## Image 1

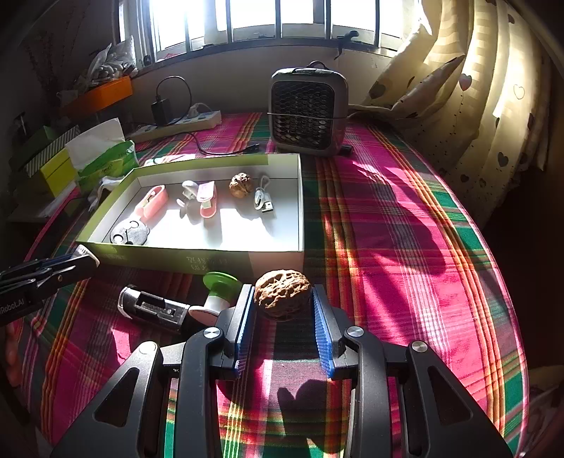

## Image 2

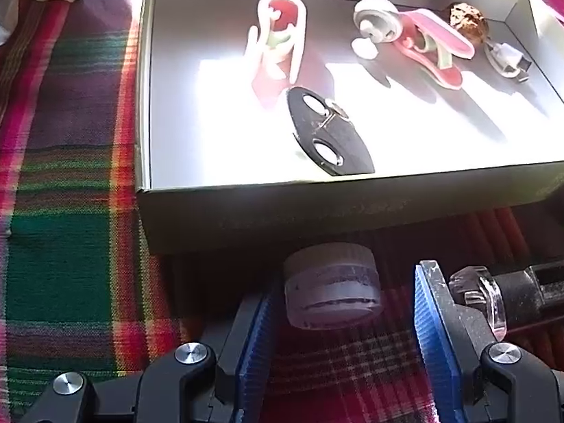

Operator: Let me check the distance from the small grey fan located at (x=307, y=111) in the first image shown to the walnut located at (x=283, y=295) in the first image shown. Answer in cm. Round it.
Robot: 25
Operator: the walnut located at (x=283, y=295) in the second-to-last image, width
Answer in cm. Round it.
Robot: 3
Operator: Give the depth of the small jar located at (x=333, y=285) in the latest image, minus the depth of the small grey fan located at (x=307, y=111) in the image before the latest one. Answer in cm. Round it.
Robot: -15
